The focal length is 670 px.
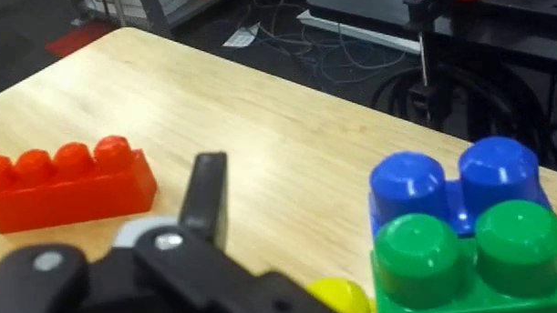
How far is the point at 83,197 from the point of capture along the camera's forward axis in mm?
516

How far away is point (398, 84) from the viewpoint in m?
0.649

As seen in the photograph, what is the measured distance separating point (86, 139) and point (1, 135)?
0.363 feet

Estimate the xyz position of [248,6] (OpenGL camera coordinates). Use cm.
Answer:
(-13.1, 65.4, -286.9)

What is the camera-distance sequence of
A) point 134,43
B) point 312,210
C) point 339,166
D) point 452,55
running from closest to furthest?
1. point 312,210
2. point 339,166
3. point 452,55
4. point 134,43

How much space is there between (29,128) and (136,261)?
61.2 cm

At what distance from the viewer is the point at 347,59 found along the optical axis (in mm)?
2315

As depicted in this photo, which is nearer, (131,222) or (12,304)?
(12,304)

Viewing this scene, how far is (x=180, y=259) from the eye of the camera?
0.111 m

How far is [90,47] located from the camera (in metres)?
0.807

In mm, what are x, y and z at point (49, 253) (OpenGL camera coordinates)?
(-36, -15, -109)

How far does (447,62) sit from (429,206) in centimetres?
40.2

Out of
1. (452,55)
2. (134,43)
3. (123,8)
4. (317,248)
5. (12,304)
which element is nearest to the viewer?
(12,304)

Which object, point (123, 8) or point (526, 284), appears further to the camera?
point (123, 8)

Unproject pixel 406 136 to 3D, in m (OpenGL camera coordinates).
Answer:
(0.099, 0.016, -0.516)

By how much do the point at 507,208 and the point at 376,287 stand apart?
0.048 metres

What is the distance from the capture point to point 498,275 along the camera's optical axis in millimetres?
199

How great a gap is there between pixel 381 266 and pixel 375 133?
0.333 meters

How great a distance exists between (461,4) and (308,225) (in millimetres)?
264

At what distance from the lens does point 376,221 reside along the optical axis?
0.241m

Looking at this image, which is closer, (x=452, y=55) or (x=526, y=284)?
(x=526, y=284)

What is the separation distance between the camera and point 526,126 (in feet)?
2.033

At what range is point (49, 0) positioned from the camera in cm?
364.0
